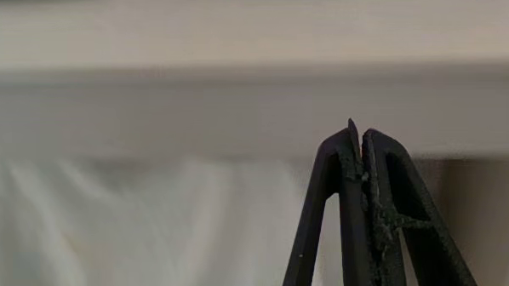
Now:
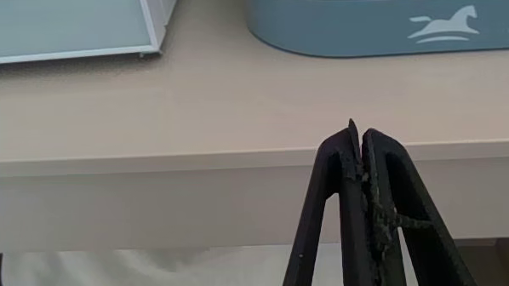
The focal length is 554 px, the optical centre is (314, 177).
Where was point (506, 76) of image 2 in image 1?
[406, 8]
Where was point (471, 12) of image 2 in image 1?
out of view
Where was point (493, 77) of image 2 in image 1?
[394, 10]
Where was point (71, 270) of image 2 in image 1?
[27, 191]
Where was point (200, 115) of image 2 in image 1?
[128, 35]
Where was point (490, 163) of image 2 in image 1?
[379, 81]
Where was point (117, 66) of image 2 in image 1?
out of view
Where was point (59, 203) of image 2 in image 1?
[0, 111]
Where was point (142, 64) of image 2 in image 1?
out of view
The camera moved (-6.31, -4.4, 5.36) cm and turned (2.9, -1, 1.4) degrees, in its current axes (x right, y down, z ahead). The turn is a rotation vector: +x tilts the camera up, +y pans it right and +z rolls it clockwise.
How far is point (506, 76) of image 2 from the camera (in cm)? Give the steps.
Same point in image 1: (406, 8)
Lens distortion: small
Corrected for the turn = (406, 8) rotated by (-2.9, 1, -1.4) degrees = (411, 35)
Parallax in x = 411 - 506 = -95 px
Pixels from centre = 411 - 314 = 97 px
Depth = (focal length * move right - pixels from centre * move ahead) / parallax = (554 * (-6.31) - 97 * 5.36) / (-95) = (-3495.74 - 519.92) / (-95) = -4015.66 / (-95) = 42.3 cm
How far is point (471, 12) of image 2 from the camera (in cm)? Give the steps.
Same point in image 1: out of view, so can't triangulate
Depth ≈ 42.8 cm
